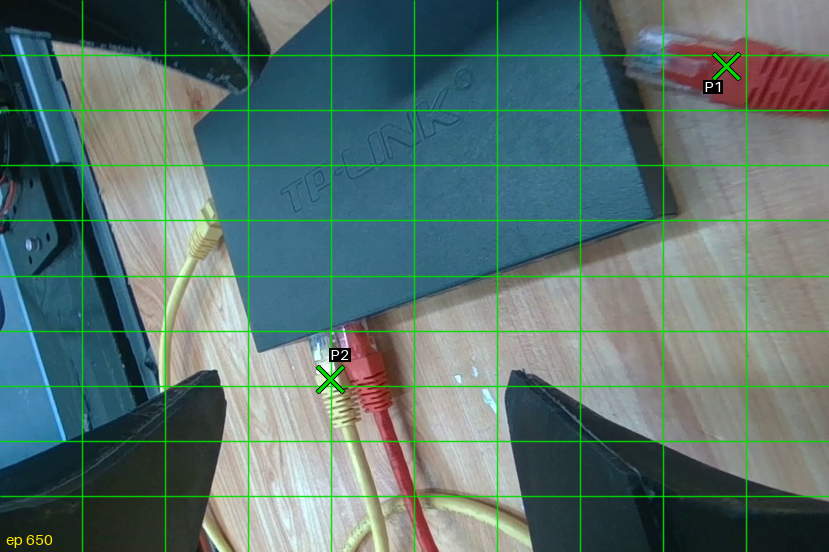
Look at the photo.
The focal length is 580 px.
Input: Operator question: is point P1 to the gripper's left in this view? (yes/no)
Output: No.
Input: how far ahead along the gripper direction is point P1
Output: In the gripper's forward direction, the gap from the tips to point P1 measures 1.9 inches.
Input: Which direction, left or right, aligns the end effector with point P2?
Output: Relative to the gripper, point P2 is on the left.
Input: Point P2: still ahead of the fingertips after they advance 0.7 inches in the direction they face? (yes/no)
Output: Yes.
